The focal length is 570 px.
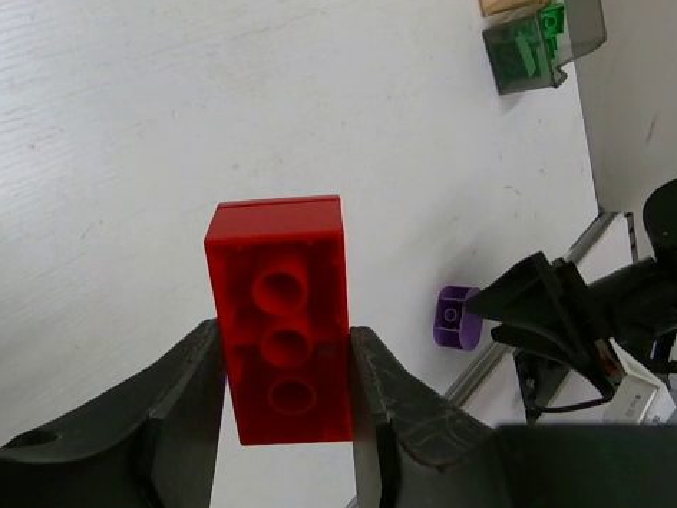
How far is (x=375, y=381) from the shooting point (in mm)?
101

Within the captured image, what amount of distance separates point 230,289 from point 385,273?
0.384m

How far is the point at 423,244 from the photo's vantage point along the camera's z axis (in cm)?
55.1

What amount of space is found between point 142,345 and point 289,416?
0.224m

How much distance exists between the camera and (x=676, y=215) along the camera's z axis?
403 millimetres

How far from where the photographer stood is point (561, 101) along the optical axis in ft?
2.483

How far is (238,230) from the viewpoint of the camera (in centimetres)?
12.9

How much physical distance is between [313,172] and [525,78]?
0.303 meters

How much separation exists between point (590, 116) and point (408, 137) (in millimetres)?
498

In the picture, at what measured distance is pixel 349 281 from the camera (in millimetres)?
477

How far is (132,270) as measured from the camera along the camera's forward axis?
0.339m

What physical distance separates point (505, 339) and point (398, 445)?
0.518 meters

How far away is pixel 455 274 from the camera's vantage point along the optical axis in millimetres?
593

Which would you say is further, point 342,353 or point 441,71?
point 441,71

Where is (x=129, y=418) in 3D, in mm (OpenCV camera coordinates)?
(-31, 25, 82)

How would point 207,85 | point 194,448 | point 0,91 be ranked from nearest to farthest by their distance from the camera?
point 194,448 < point 0,91 < point 207,85

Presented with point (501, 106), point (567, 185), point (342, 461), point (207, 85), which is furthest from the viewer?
point (567, 185)

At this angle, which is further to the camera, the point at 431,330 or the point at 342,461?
the point at 431,330

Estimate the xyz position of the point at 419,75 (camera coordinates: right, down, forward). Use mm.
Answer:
(76, -167, 539)

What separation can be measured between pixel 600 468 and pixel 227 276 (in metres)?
0.107

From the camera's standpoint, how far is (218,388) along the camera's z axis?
0.434 feet

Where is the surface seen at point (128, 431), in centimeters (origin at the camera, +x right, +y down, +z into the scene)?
(-2.9, 2.4, 7.4)

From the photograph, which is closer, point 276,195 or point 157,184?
point 157,184
